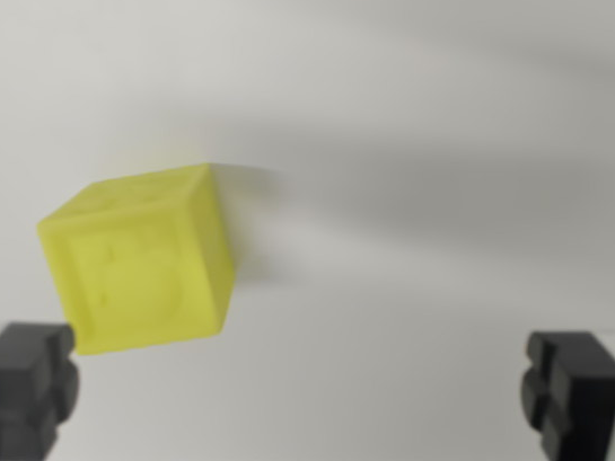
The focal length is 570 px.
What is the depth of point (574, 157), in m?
0.244
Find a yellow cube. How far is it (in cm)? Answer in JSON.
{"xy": [137, 249], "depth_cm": 20.0}
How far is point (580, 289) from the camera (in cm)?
26.1
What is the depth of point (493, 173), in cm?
24.6
